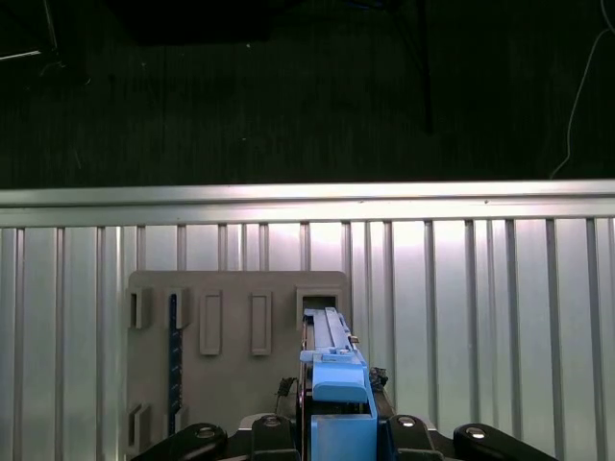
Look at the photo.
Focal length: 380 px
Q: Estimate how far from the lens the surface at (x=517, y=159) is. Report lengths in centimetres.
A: Depth: 117.1 centimetres.
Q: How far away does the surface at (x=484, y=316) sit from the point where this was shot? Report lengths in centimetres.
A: It's roughly 36.0 centimetres from the lens.
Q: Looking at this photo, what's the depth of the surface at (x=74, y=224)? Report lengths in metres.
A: Approximately 0.363 metres.
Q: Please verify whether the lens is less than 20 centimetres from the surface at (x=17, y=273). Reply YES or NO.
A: NO.
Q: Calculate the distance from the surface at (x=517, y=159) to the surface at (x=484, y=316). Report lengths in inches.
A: Somewhere around 39.1 inches.
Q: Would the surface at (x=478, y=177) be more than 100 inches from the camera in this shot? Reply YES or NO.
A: NO.
